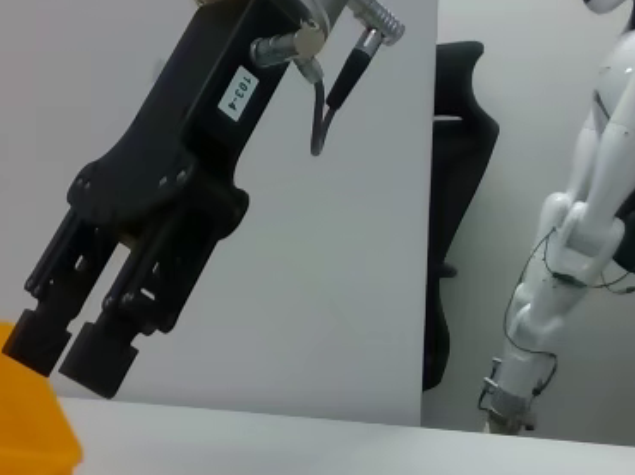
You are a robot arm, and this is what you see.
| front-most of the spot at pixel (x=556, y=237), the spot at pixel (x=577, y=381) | the spot at pixel (x=556, y=237) |
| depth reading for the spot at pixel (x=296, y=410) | 82 centimetres |
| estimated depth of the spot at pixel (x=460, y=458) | 71 centimetres |
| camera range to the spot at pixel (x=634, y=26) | 186 centimetres |
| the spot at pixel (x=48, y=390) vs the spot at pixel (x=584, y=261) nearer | the spot at pixel (x=48, y=390) |
